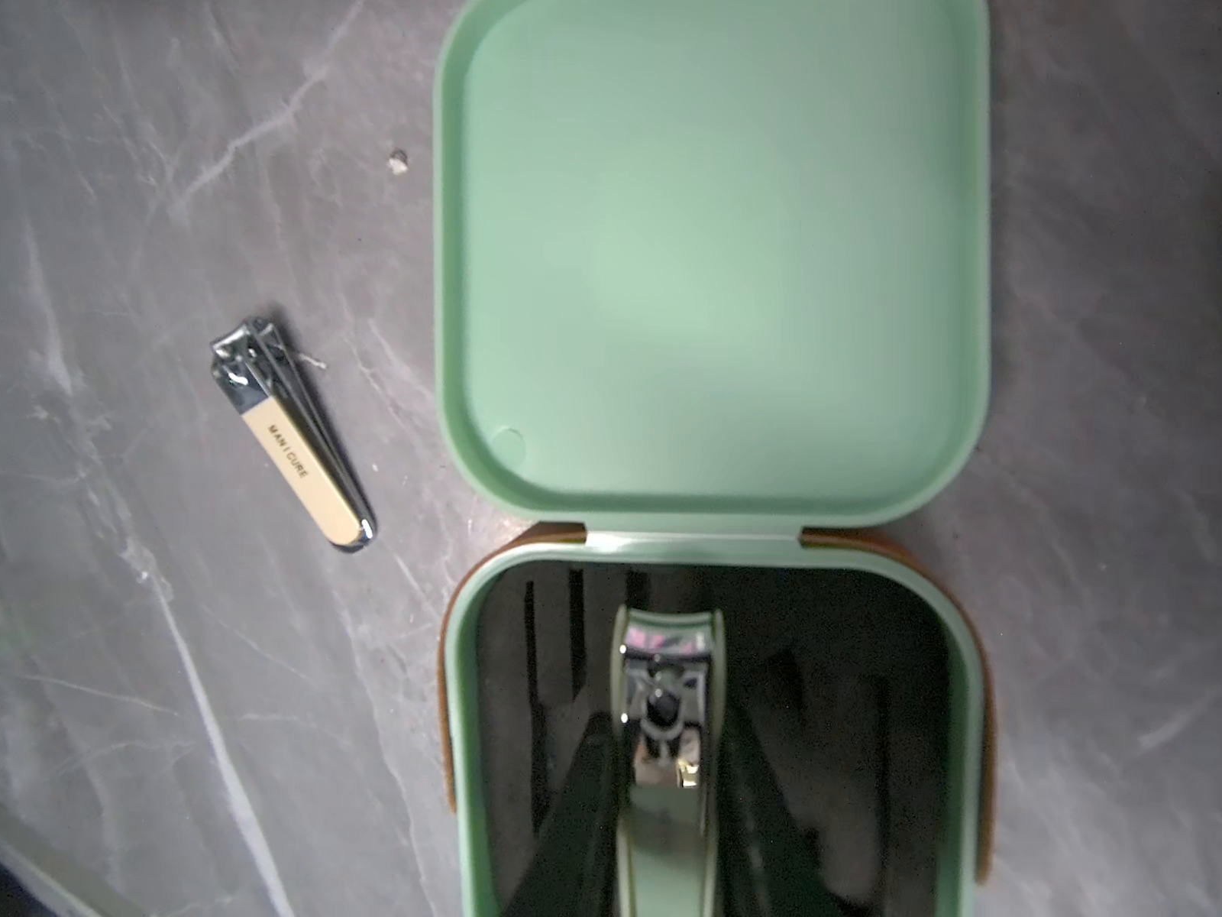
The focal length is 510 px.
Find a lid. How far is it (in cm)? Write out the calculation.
Position in the image: (714, 170)
Endpoints: (437, 265), (987, 265)
Apparent size = 987 - 437 = 550 px
Real size: about 11.3 cm
Distance = focal length * real size / apparent size = 510 * 11.3 / 550 = 10.5 cm
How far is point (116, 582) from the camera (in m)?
0.15
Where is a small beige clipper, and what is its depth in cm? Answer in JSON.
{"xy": [256, 371], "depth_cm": 12.3}
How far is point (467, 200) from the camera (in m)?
0.11
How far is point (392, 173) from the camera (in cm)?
11.8
